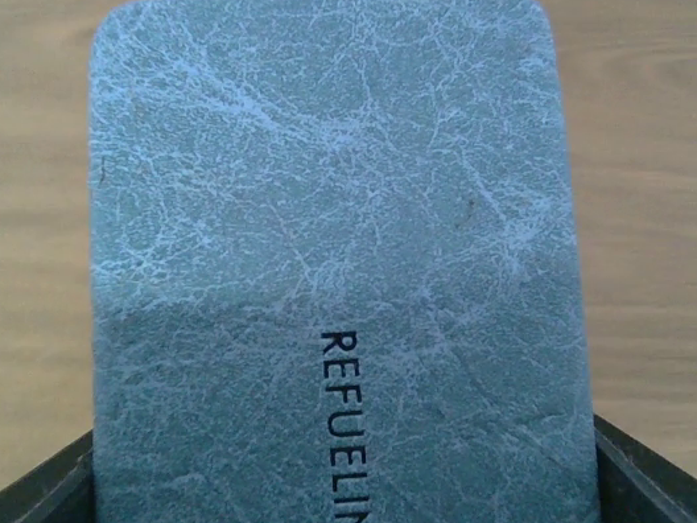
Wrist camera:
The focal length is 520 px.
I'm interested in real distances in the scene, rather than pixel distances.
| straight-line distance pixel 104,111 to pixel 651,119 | 0.182 m. |
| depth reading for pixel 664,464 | 0.065 m. |
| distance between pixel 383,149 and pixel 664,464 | 0.056 m. |
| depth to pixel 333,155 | 0.075 m. |
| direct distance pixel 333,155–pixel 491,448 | 0.048 m. |
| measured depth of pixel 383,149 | 0.075 m. |
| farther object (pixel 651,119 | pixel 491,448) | Pixel 651,119. |
